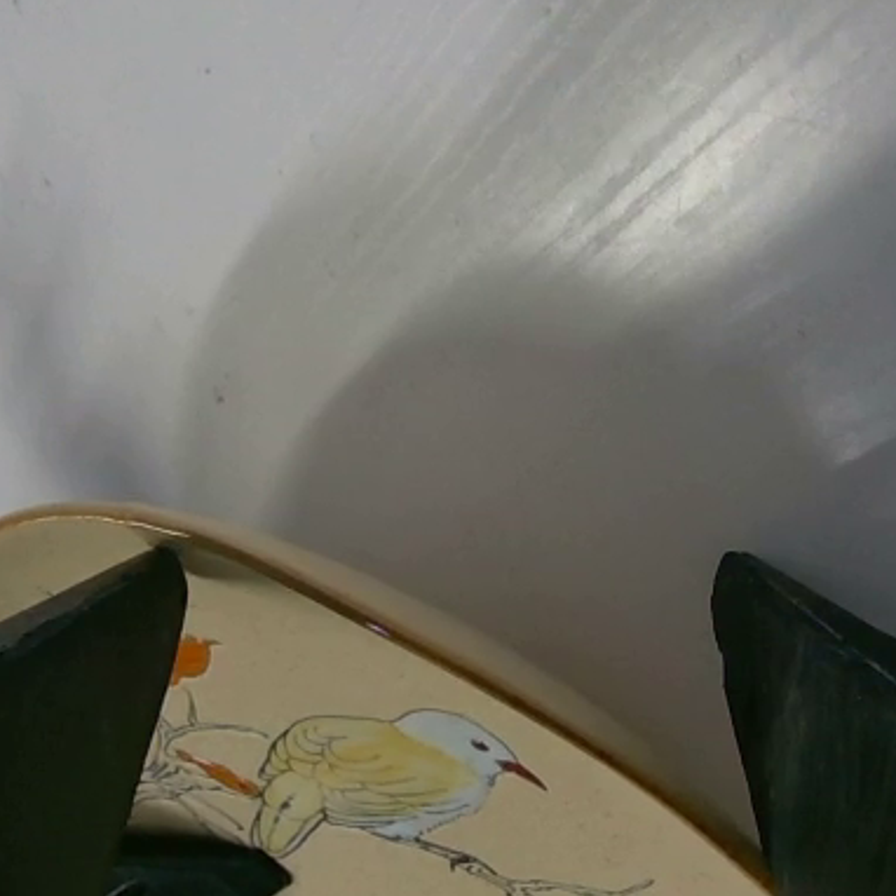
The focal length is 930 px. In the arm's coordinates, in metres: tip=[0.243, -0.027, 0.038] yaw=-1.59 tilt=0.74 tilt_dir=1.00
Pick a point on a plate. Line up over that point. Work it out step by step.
Plate: at (413, 836)
Going straight down, the gripper lands at: (541, 499)
Gap right in the image ≈ -0.014 m
Gap up in the image ≈ -0.082 m
Image right, in the arm's axes = (cos(yaw), sin(yaw)) = (cos(-1.59), sin(-1.59)) = (-0.019, -1.000)
Image up, in the arm's axes = (-sin(yaw), cos(yaw)) = (1.000, -0.019)
Move = gap right * image right + gap up * image up = -0.014 * (-0.019, -1.000) + (-0.082) * (1.000, -0.019) = (-0.082, 0.016) m
Target = tip + move = (0.243, -0.027) + (-0.082, 0.016) = (0.161, -0.011) m
Distance to move = sqrt((-0.082)^2 + 0.016^2) = 0.084 m
Lined up to begin with (within 0.02 m)? 0.084 >= 0.02, so no
